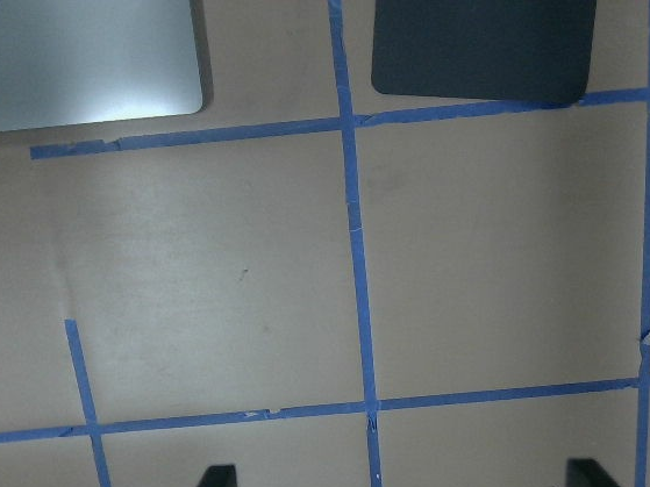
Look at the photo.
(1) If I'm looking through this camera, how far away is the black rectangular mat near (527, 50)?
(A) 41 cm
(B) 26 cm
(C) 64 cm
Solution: A
